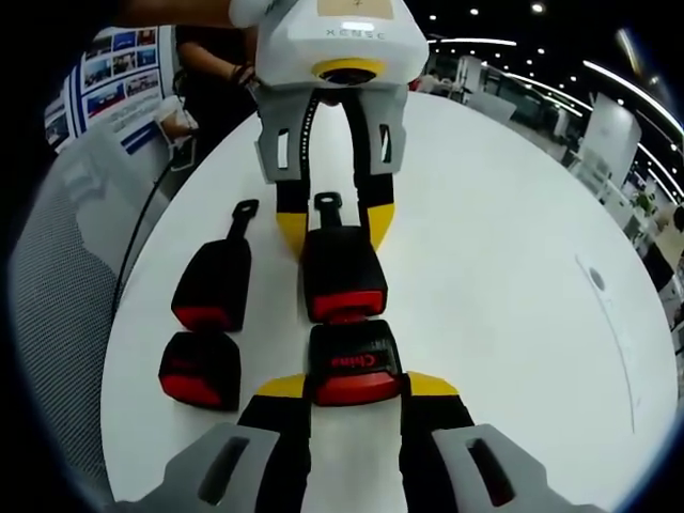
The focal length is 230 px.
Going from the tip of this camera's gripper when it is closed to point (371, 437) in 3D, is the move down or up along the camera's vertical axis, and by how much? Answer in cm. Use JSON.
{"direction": "down", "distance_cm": 4.2}

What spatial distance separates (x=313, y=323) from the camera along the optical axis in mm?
156

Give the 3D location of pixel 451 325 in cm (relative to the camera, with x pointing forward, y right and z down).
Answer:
(15.8, 7.9, 4.6)

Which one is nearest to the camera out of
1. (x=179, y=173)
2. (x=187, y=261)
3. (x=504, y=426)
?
(x=504, y=426)

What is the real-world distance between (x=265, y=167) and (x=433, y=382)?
15.3 centimetres

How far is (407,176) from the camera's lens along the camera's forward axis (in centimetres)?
29.5

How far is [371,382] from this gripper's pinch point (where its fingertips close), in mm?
20

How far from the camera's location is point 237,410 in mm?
112

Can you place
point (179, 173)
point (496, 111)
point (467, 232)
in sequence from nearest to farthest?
point (467, 232), point (496, 111), point (179, 173)

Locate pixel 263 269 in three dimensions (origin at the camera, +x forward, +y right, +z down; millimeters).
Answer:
(185, -73, 3)

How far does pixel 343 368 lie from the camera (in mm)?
109

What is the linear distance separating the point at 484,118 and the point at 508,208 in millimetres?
972

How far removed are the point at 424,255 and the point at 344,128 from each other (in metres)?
0.384

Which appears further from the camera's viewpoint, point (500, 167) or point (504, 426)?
point (500, 167)

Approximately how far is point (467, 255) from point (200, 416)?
0.873ft

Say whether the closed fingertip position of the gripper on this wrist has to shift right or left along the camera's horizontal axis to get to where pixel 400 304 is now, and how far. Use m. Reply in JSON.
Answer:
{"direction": "right", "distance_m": 0.035}

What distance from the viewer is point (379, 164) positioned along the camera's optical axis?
0.468 feet

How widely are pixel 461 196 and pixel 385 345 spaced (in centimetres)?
24.9

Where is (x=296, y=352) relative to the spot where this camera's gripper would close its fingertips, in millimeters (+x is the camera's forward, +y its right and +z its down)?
(17, -39, -3)

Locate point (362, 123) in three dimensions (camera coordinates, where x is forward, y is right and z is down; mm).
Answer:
(126, 9, -92)

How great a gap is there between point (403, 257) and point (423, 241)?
0.107 feet

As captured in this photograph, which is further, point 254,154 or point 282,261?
point 254,154

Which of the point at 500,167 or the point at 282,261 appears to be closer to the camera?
the point at 282,261

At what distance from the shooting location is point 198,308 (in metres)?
0.124

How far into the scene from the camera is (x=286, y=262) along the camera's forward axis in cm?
19.1

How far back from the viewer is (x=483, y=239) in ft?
0.724

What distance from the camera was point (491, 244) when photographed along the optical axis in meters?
0.218
